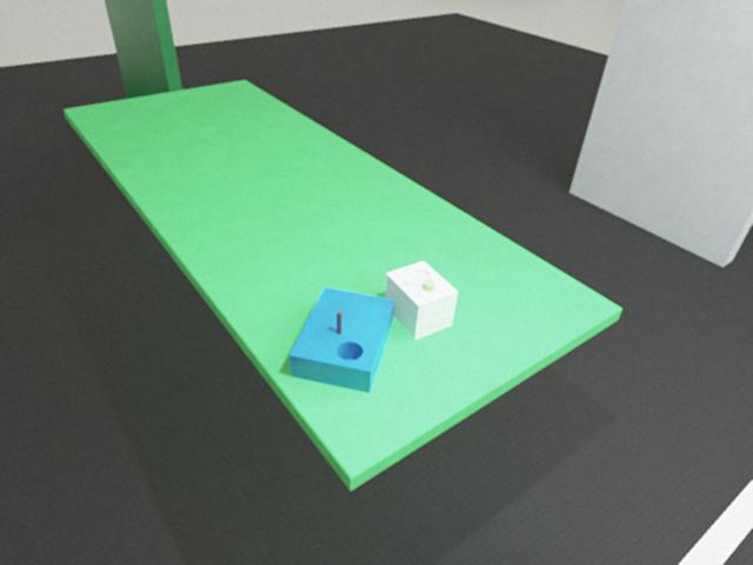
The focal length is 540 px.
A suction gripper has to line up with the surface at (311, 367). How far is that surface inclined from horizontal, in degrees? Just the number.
90
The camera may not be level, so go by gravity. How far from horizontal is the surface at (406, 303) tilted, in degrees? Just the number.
89
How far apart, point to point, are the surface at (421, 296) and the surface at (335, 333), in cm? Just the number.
15.4
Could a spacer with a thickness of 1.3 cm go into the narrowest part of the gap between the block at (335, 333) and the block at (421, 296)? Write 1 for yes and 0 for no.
0
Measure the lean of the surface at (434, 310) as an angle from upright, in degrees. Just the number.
0
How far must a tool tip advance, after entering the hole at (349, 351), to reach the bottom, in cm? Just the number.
3.8
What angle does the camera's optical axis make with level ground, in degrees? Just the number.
37
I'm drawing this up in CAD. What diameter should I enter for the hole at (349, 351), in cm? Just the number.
4.1
